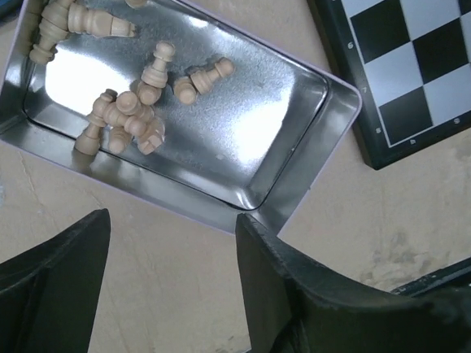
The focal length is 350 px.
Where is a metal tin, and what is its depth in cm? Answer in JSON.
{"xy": [253, 137], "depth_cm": 25.7}
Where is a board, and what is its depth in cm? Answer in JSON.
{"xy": [423, 23], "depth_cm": 21.9}
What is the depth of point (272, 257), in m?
0.092
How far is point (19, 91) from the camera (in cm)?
22.5
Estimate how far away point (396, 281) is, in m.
0.315
